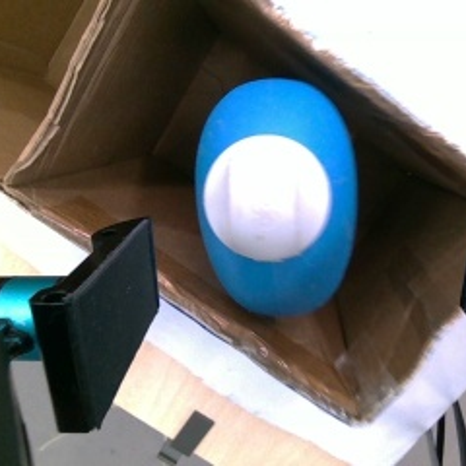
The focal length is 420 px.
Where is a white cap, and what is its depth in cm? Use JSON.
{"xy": [266, 193], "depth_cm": 10.2}
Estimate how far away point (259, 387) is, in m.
0.334
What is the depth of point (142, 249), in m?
0.097
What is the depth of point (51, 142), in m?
0.143
